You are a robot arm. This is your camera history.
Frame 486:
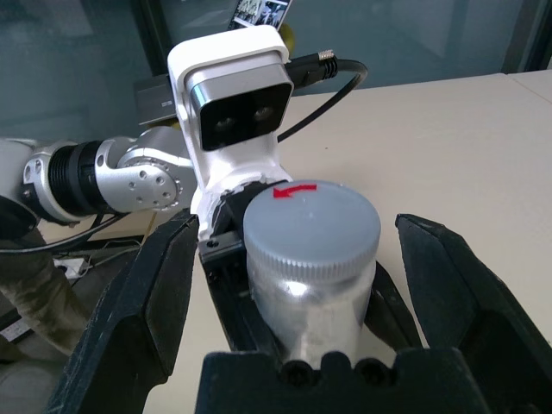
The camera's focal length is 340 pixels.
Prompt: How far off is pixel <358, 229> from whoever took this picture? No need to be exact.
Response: The depth is 123 mm.

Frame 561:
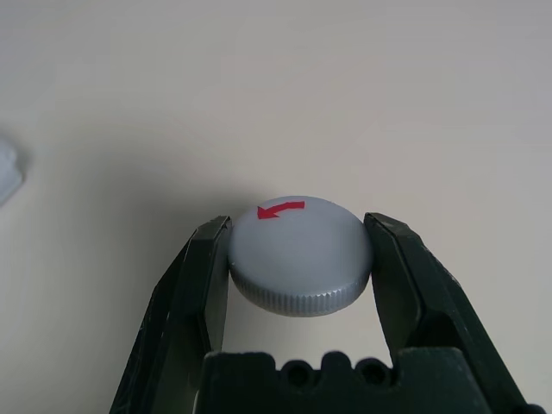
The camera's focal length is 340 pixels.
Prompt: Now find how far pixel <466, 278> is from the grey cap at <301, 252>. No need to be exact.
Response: 137 mm or so.

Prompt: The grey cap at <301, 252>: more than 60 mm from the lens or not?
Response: Yes.

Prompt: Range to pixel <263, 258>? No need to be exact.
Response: Estimated at 106 mm.

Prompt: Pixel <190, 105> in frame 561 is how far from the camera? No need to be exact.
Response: Close to 236 mm.

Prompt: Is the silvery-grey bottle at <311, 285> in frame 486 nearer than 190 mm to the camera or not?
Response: Yes.

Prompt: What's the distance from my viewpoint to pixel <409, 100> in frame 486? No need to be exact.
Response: Close to 638 mm.

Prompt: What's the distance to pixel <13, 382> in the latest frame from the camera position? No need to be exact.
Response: The camera is 154 mm from pixel <13, 382> in the latest frame.

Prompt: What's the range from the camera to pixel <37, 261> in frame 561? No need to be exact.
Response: Roughly 180 mm.

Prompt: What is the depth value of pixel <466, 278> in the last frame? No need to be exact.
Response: That's 194 mm.

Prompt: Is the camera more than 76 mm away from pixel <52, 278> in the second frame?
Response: Yes.

